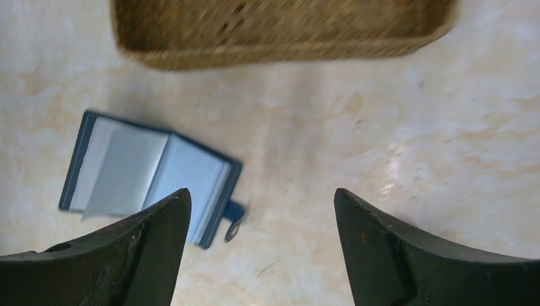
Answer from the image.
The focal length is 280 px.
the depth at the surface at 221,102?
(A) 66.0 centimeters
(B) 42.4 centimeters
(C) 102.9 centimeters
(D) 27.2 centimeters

D

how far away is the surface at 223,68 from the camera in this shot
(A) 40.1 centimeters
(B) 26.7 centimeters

B

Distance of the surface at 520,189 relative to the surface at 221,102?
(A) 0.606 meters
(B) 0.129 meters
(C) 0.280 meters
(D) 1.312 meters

C

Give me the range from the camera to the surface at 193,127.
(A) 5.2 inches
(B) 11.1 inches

B

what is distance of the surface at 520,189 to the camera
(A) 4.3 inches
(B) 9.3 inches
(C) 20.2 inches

B

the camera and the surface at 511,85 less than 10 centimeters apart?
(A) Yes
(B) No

B

